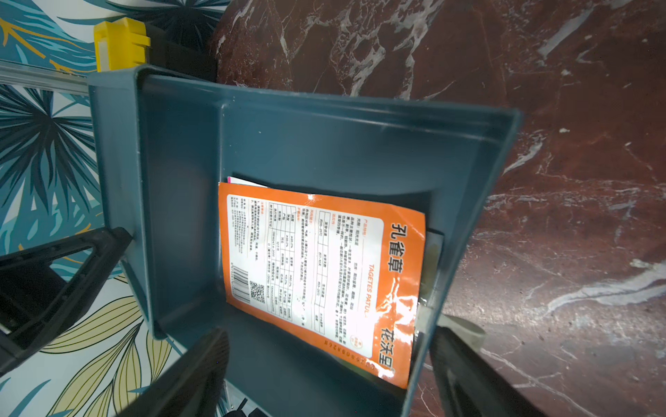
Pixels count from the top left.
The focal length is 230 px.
1. Could you work out how far sideways the hand has to go to line up with the seed bags at x=316, y=275?
left by 0.009 meters
2. How far is the seed bags at x=316, y=275 in front of your fingers, counting only the direction they point?
about 0.062 meters
